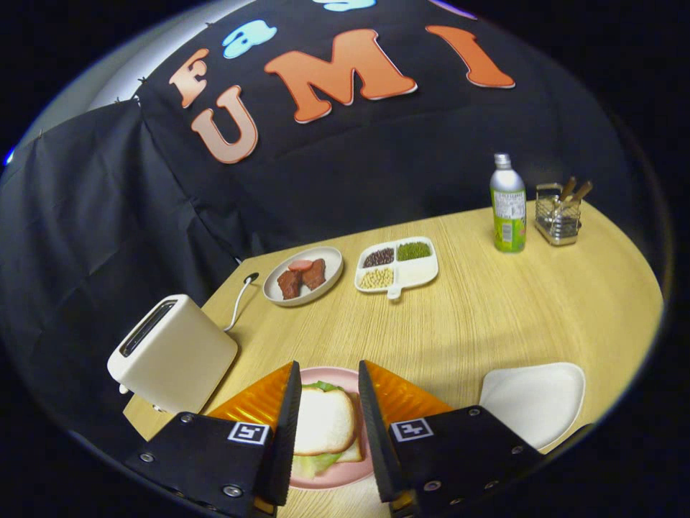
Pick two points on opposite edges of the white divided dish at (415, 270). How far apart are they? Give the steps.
Real size ≈ 16.5 cm
Opposite edges: (354, 277), (437, 262)
Size in pixels = √((437 - 354)² + (277 - 262)²) = 84 px
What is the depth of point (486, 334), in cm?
24.9
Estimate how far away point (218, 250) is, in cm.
108.6
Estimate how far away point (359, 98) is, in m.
0.46
